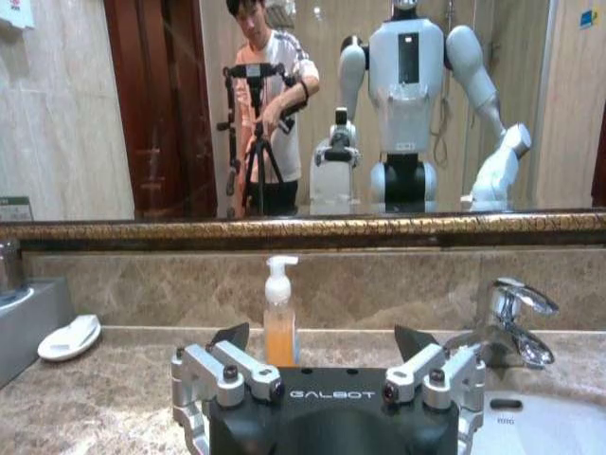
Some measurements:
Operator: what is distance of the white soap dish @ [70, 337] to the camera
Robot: 22.8 inches
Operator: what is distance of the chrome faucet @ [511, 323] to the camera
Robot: 18.3 inches
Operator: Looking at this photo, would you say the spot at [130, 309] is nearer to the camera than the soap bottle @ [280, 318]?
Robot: no
